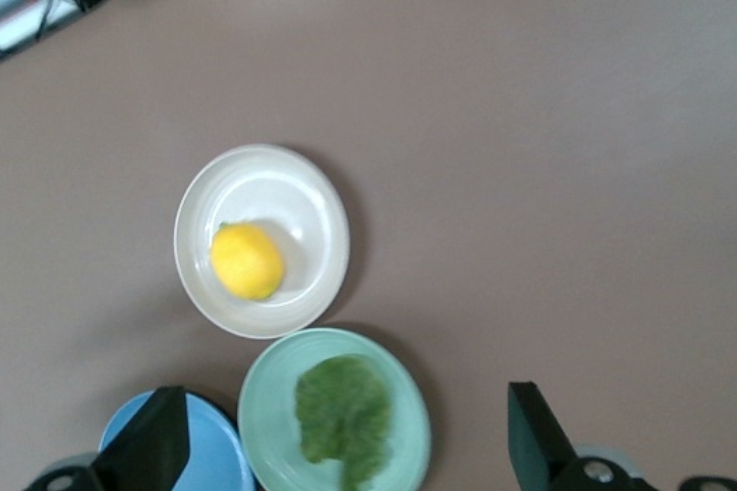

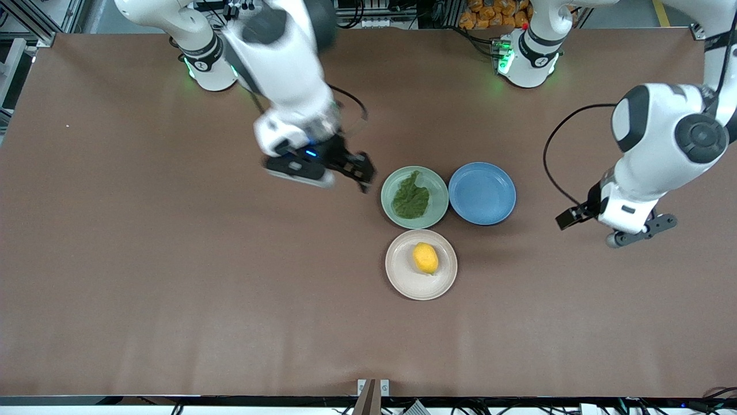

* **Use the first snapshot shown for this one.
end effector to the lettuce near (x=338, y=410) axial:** 356 mm
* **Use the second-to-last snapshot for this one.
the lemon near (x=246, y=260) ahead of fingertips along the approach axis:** 358 mm
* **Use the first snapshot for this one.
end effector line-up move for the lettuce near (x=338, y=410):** 33 mm left; 199 mm down
